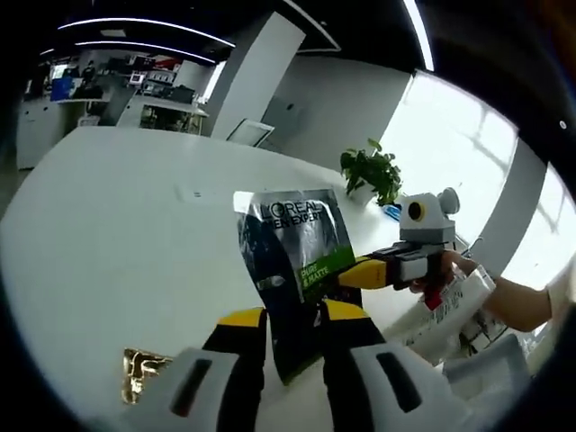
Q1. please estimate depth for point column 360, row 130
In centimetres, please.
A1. around 231.7 centimetres

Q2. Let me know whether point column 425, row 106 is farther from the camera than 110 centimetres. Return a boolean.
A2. true

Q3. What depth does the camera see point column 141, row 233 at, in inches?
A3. around 8.2 inches

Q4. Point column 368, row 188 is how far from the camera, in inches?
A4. around 35.4 inches

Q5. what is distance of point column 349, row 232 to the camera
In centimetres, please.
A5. around 55.2 centimetres

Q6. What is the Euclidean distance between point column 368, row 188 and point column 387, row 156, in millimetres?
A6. around 302 millimetres

